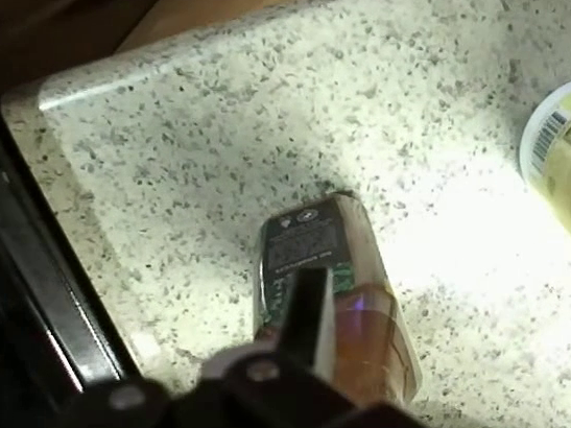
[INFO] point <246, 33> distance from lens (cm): 40
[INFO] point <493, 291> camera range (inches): 18
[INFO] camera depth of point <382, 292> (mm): 323
